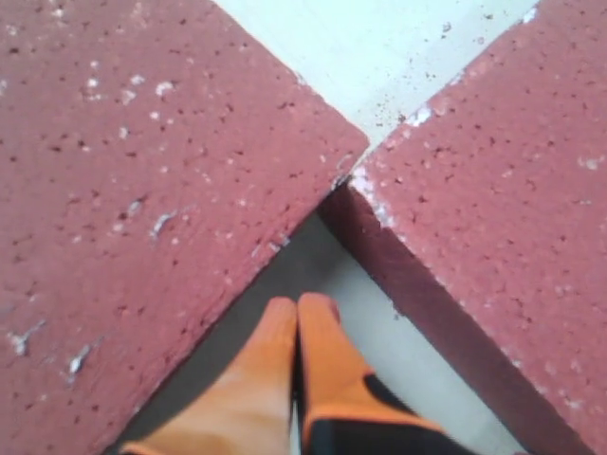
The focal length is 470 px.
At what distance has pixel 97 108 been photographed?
0.114m

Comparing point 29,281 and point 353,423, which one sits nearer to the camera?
point 353,423

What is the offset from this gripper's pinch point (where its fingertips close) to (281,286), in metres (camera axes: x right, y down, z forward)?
(-0.007, -0.004, 0.043)

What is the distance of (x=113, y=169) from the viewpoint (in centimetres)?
11.2

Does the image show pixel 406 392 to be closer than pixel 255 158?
No

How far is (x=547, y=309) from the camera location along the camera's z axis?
123 mm

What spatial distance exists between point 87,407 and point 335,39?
0.150 meters

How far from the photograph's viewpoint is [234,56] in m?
0.121

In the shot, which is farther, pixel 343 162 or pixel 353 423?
pixel 343 162

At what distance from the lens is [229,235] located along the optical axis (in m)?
0.114

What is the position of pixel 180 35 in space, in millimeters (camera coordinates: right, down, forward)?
(-31, -44, 120)

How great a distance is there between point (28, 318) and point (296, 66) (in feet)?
0.409

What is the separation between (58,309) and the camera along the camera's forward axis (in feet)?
0.345

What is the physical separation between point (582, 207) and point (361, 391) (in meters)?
0.092

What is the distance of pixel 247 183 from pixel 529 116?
83 mm

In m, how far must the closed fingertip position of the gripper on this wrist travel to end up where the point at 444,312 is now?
0.042

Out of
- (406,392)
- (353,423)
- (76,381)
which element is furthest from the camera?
(406,392)

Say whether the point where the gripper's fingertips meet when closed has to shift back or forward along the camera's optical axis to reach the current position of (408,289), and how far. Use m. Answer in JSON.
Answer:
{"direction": "forward", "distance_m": 0.023}

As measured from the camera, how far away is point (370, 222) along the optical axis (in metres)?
0.130

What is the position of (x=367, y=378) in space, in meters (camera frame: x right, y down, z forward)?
(0.011, 0.029, 0.079)

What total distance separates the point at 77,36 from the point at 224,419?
0.098 metres

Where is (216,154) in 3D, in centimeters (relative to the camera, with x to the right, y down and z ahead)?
(-2.1, -1.3, 11.6)

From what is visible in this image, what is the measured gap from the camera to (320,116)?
122 millimetres

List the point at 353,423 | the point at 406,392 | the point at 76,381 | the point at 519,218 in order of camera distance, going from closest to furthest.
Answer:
the point at 353,423
the point at 76,381
the point at 519,218
the point at 406,392

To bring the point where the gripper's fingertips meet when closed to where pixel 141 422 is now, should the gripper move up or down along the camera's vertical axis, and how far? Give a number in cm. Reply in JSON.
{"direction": "down", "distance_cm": 3.6}

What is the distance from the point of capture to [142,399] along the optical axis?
4.12 inches

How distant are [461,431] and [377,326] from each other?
45mm
